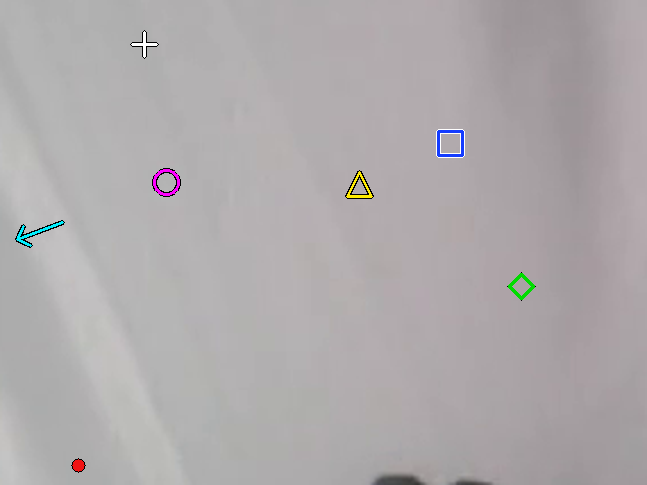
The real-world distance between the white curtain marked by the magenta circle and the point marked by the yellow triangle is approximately 14.8 centimeters.
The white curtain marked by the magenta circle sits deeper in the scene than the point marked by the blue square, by 10.5 centimeters.
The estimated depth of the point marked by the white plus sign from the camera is 77.1 centimeters.
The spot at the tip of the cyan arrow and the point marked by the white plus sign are 18.8 centimeters apart.
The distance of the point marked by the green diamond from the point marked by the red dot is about 39.2 centimeters.
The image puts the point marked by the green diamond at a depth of 67.6 centimeters.
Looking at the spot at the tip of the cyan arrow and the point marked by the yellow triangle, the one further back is the spot at the tip of the cyan arrow.
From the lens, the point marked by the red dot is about 87.5 centimeters away.
